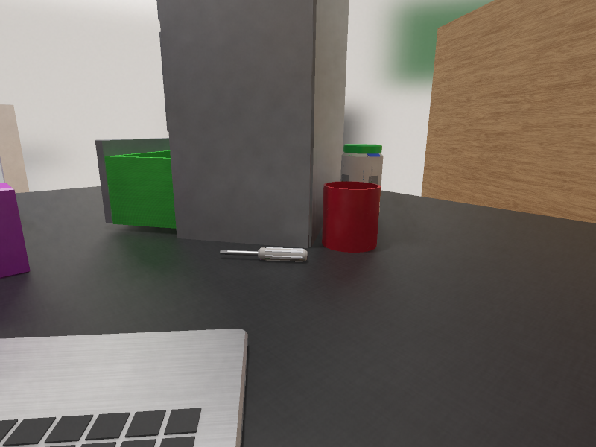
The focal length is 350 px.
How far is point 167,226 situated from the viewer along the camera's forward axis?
0.565 metres

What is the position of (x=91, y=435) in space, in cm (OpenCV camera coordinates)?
(-10.4, 10.6, 17.8)

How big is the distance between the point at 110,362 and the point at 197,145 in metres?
0.336

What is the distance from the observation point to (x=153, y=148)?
2.227ft

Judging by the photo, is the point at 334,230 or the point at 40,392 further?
the point at 334,230

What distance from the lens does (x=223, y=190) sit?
0.512m

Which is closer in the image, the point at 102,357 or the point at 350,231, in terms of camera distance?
the point at 102,357

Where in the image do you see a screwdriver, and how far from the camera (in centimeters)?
(273,254), 44.9 centimeters

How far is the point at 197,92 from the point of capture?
48.4 centimetres

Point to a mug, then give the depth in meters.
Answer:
(350, 216), 0.478 meters

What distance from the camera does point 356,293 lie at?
0.366 metres

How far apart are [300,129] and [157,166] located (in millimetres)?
234

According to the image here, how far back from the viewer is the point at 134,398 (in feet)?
0.672

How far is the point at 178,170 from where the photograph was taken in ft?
1.701

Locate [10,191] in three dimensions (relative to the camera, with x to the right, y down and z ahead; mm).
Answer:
(-311, -34, 384)

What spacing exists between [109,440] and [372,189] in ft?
1.275

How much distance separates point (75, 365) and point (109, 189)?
40.0cm

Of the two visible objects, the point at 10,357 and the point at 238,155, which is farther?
the point at 238,155

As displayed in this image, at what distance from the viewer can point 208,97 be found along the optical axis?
0.483 metres
